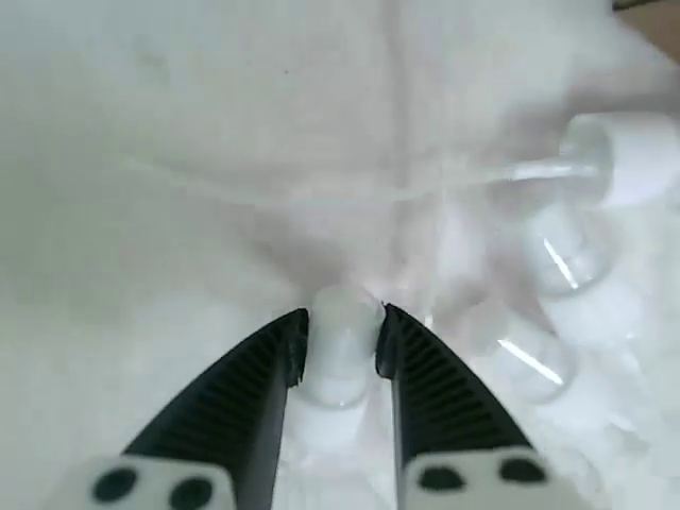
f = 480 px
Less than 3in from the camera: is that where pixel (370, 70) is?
no
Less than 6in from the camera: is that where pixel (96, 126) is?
yes
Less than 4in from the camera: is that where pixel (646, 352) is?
no
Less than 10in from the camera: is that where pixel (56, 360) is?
yes
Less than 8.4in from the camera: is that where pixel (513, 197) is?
yes
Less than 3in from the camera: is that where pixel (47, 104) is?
no
